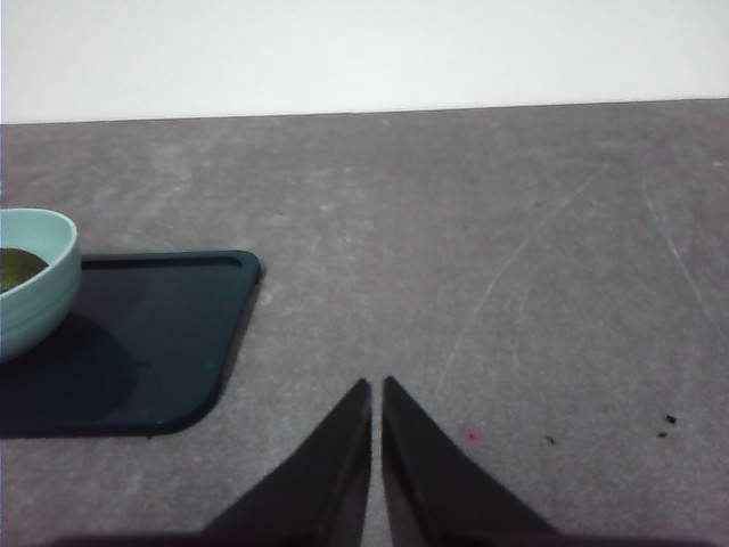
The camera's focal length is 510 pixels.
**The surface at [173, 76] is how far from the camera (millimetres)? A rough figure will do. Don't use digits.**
Six hundred fifty-eight millimetres

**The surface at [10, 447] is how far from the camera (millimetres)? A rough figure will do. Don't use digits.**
Two hundred fifty-four millimetres

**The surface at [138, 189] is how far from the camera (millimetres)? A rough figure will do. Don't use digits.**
Five hundred two millimetres

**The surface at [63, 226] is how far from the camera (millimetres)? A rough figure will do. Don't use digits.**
Three hundred twenty-one millimetres

